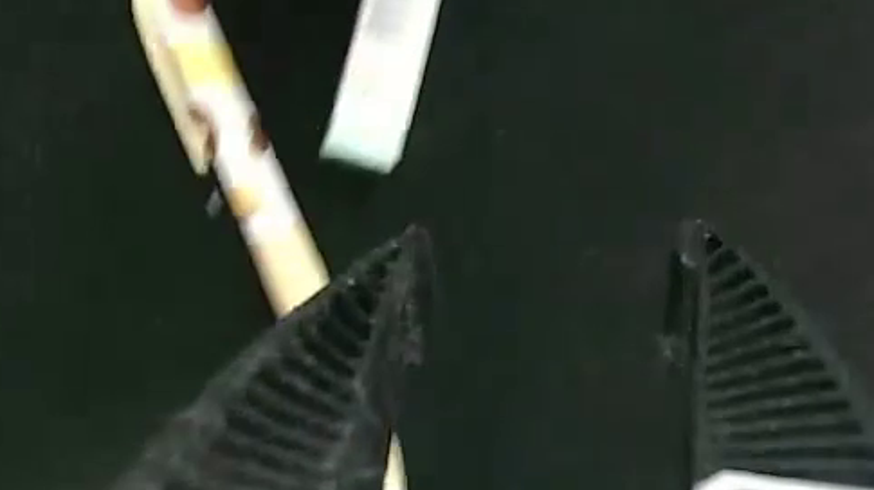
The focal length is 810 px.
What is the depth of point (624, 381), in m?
0.217
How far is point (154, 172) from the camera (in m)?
0.189
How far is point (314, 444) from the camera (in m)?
0.091
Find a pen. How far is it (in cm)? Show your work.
Pixel: (217, 108)
Opposite edges: (174, 121), (245, 89)
Span in the image = √((245 - 174)² + (121 - 89)²) = 78 px
Actual span ≈ 1.7 cm
Depth = focal length · actual span / span in the image = 810 · 1.7 / 78 = 17.7 cm
